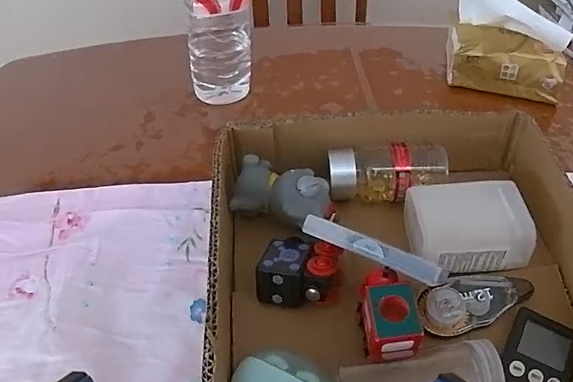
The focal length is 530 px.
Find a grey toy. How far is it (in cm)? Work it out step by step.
Pixel: (290, 195)
Endpoints: (236, 181), (333, 206)
Span in the image = √((333 − 236)² + (206 − 181)²) = 100 px
Actual span ≈ 7.2 cm
Depth = focal length × actual span ÷ span in the image = 530 × 7.2 ÷ 100 = 38.2 cm
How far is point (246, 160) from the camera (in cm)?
37.2
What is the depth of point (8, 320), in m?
0.367
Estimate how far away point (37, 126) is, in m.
0.537
